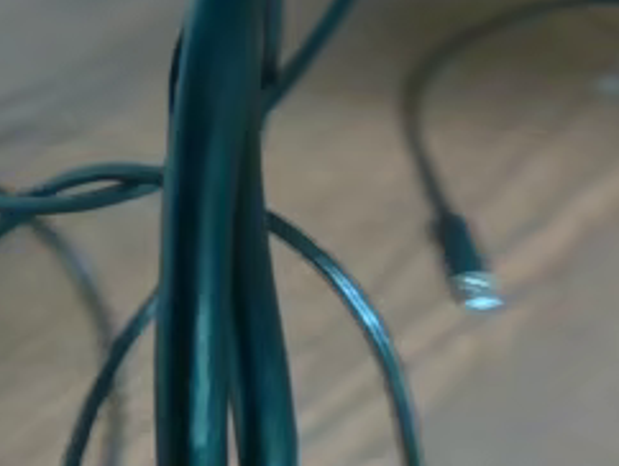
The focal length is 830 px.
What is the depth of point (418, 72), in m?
0.399
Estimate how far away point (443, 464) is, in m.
0.333
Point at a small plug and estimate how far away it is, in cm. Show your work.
Pixel: (471, 285)
Edges: (446, 217), (482, 307)
Apparent size = √((482 − 446)² + (307 − 217)²) = 97 px
Physical size ≈ 4.3 cm
Distance = focal length × physical size / apparent size = 830 × 4.3 / 97 = 36.8 cm
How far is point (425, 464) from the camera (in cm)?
33.2
